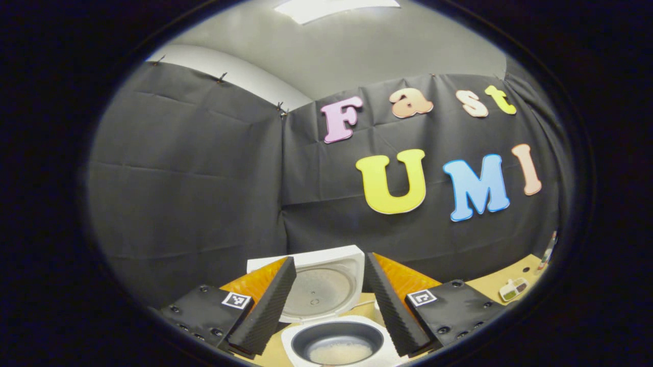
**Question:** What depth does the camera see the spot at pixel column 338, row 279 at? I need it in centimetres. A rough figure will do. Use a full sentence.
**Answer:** Looking through the camera, the spot at pixel column 338, row 279 is about 34 cm away.

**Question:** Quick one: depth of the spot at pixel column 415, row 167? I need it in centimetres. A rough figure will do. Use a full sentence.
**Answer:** The distance between the lens and the spot at pixel column 415, row 167 is 72 cm.

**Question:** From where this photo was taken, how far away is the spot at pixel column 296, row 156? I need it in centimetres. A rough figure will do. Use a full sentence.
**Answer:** The spot at pixel column 296, row 156 has a depth from the camera of 115 cm.

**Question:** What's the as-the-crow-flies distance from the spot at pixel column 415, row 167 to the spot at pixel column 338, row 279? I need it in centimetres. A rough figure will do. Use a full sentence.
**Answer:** The direct distance between the spot at pixel column 415, row 167 and the spot at pixel column 338, row 279 works out to 67 cm.

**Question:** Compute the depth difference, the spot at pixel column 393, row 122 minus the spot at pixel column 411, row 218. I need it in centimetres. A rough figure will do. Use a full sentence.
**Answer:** With the spot at pixel column 411, row 218 set to zero depth, the spot at pixel column 393, row 122 sits at 11 cm.

